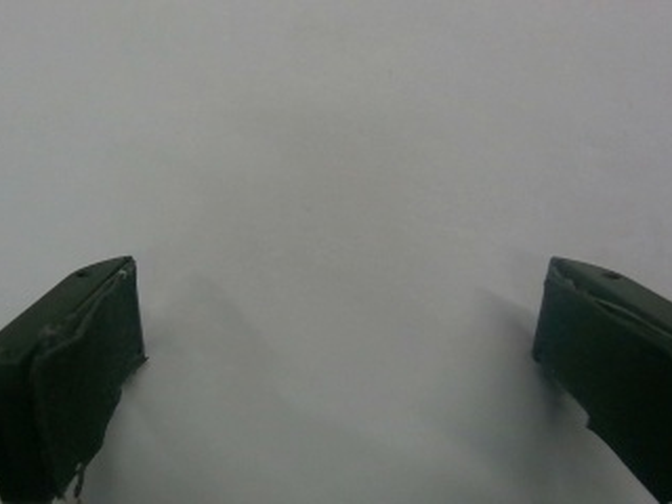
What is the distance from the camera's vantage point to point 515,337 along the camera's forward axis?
0.377 ft

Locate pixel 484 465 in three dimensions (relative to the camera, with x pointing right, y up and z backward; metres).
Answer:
(0.032, -0.047, -0.102)

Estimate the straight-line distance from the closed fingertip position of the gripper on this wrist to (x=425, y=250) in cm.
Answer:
2.7

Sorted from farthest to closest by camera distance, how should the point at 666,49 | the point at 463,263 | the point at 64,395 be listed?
the point at 666,49 > the point at 463,263 > the point at 64,395

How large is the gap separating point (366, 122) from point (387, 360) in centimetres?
7.0

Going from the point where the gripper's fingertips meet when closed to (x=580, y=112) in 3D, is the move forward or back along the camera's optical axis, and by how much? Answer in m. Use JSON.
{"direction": "forward", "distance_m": 0.029}

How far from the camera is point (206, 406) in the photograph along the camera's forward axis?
3.99 inches

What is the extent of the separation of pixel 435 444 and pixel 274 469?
36mm

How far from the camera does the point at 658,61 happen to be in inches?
6.04

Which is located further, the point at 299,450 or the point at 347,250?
the point at 347,250

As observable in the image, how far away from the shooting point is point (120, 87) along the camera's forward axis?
0.446ft

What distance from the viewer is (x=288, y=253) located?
119mm

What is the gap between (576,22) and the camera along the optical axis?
161 millimetres

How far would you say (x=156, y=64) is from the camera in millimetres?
142

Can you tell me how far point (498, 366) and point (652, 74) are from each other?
0.109 m

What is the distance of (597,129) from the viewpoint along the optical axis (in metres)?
0.139

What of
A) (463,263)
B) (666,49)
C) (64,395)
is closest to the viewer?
(64,395)

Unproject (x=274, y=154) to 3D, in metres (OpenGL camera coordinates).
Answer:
(-0.018, 0.028, -0.131)

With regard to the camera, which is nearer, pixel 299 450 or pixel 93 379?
pixel 93 379

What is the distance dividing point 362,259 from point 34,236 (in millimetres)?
88

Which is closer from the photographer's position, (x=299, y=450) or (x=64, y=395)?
(x=64, y=395)

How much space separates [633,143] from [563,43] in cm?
4.4

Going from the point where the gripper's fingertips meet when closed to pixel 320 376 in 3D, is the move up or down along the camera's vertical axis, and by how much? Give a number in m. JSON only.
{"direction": "down", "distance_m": 0.023}

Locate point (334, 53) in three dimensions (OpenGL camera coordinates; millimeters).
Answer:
(-1, 65, -148)

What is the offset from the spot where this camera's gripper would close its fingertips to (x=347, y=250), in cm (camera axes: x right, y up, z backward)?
(0.4, 0.7, -0.8)

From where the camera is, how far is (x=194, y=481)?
0.310 feet

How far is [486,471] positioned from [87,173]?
0.127 meters
